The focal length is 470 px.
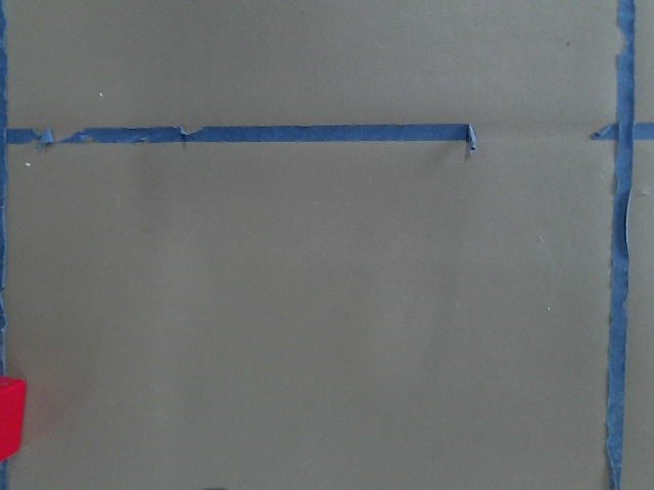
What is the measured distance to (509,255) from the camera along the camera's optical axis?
0.291m

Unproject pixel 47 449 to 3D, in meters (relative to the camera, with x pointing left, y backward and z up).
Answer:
(0.190, -0.318, -0.140)

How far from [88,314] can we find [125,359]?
0.039m

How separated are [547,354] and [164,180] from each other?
0.266 meters

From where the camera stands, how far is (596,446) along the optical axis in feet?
0.945

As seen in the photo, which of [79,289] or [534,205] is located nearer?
[534,205]

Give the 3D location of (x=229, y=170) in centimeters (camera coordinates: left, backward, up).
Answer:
(6.4, -30.4, 4.7)

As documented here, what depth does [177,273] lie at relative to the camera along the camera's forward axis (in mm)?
308

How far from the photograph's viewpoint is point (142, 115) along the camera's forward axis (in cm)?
30.8

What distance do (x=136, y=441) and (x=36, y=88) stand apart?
245 mm

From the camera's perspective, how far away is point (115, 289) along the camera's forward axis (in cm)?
31.2

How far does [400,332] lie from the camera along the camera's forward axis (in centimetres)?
29.7

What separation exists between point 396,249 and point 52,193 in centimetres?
23.1

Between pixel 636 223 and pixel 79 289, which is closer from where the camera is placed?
pixel 636 223

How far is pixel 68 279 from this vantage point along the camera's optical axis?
315 mm

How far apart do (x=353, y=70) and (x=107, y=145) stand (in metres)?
0.167

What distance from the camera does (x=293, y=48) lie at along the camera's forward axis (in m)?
0.299

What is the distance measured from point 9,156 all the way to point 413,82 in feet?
0.890

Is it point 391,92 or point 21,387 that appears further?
point 21,387

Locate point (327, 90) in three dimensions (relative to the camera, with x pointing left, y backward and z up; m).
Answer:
(0.001, -0.298, 0.097)

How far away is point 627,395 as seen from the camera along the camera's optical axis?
0.286 m
